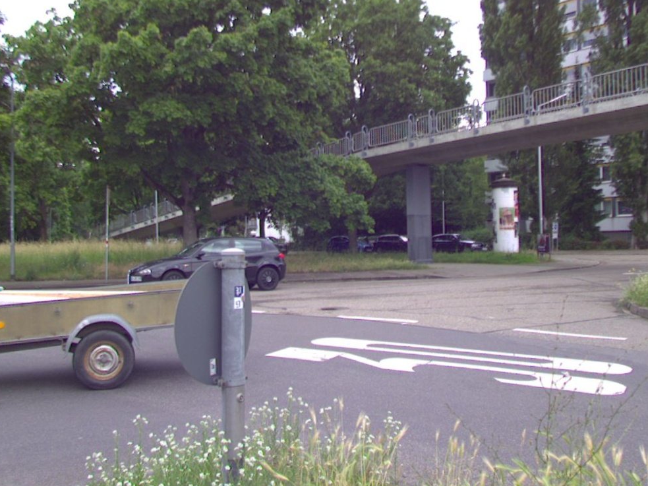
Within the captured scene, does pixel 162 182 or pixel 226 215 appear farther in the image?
pixel 226 215

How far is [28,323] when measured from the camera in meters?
6.17

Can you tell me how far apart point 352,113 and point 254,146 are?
42.1ft

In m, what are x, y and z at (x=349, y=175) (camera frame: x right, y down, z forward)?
(1.01, -2.67, 26.83)

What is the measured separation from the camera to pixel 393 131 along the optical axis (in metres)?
35.3

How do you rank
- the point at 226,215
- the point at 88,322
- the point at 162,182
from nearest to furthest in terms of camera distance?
the point at 88,322, the point at 162,182, the point at 226,215

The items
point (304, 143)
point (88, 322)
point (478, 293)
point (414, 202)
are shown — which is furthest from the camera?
point (414, 202)

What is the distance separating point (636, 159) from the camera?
1561 inches

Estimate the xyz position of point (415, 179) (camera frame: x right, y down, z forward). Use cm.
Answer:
(413, -280, 2988)

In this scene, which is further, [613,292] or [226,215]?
[226,215]

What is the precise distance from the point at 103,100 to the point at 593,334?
1606 cm

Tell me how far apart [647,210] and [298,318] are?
39.8 m

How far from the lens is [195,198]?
25.0m

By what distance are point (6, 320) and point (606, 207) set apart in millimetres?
58246

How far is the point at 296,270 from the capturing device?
58.0ft

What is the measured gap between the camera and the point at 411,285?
744 inches

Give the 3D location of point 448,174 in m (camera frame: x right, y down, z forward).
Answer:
(7.49, -4.03, 39.67)

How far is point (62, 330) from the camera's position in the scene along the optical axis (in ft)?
20.5

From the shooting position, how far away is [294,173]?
2409 centimetres

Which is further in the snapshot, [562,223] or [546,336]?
[562,223]

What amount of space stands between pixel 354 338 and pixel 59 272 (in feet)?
63.6

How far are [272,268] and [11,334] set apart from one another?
1147 cm

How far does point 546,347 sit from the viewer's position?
27.0 ft
